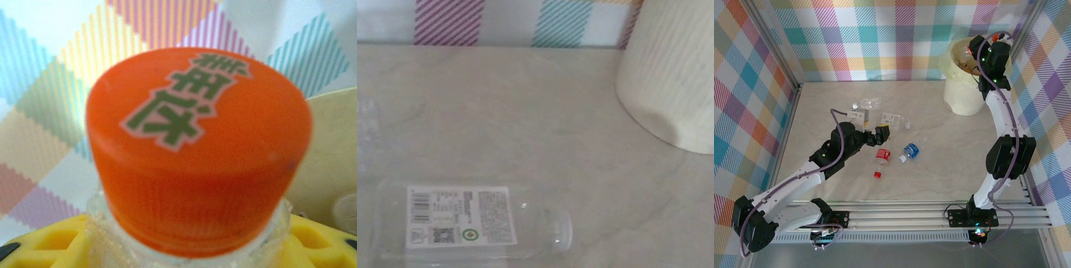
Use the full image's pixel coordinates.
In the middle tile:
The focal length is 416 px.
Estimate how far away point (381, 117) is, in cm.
44.5
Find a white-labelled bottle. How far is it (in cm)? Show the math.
Position in the image: (467, 217)
Opposite edges: (374, 235), (572, 235)
Size in the image = 572 - 374 = 198 px
True size ≈ 15.9 cm
Depth = focal length × true size / size in the image = 416 × 15.9 / 198 = 33.4 cm
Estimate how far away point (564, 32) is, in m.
0.661
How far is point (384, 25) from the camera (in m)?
0.522
